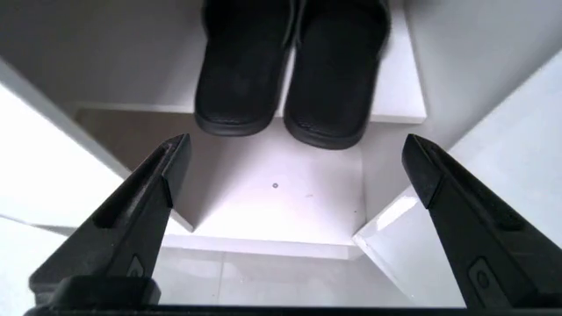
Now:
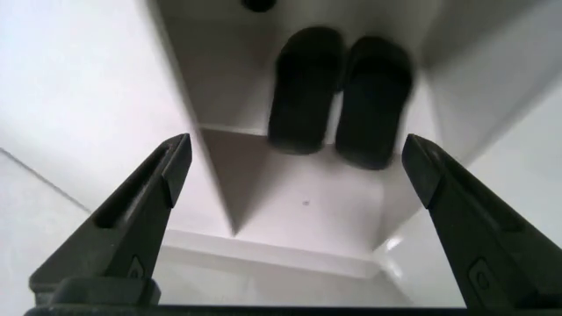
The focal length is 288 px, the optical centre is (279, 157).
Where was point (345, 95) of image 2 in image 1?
[297, 49]
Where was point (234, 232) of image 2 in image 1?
[193, 227]
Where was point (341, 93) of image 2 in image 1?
[294, 46]
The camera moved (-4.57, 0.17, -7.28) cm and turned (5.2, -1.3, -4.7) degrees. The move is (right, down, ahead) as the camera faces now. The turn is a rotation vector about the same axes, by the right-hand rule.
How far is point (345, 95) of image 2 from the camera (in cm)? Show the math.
Same point in image 1: (297, 49)
Lens distortion: small
Corrected for the turn = (297, 49) rotated by (-5.2, 1.3, 4.7) degrees = (310, 80)
Parallax in x = 310 - 345 = -35 px
Pixels from centre = 310 - 279 = 31 px
Depth = (focal length * move right - pixels from centre * move ahead) / parallax = (288 * (-4.57) - 31 * (-7.28)) / (-35) = (-1316.16 - (-225.68)) / (-35) = -1090.48 / (-35) = 31.2 cm
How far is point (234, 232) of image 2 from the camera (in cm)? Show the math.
Same point in image 1: (193, 227)
Lens distortion: small
Corrected for the turn = (193, 227) rotated by (-5.2, 1.3, 4.7) degrees = (191, 248)
Parallax in x = 191 - 234 = -43 px
Pixels from centre = 191 - 279 = -88 px
Depth = (focal length * move right - pixels from centre * move ahead) / parallax = (288 * (-4.57) - (-88) * (-7.28)) / (-43) = (-1316.16 - 640.64) / (-43) = -1956.8 / (-43) = 45.5 cm
